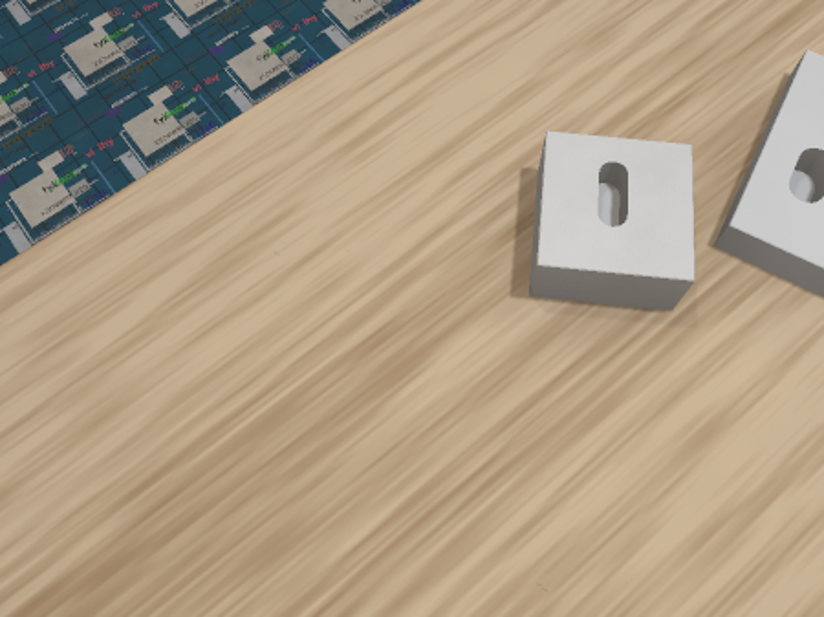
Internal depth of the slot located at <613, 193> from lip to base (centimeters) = 2
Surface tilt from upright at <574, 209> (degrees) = 90
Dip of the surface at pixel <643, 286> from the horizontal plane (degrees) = 90
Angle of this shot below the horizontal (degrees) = 70
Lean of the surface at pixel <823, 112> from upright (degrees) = 90
